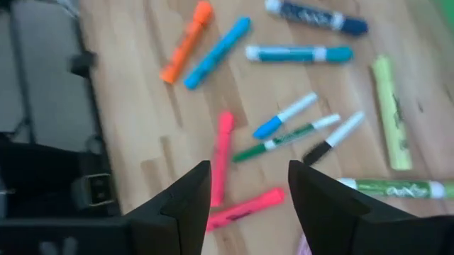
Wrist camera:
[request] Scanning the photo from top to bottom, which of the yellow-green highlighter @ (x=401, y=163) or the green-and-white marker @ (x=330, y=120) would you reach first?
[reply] the green-and-white marker
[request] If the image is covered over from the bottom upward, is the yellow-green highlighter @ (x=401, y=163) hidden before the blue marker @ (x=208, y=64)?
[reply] yes
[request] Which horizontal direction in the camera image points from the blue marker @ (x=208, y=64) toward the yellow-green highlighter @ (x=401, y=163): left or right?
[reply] right
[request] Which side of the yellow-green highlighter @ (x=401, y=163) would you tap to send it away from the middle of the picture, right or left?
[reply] left
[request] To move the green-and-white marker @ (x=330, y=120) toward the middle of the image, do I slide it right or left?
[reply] left
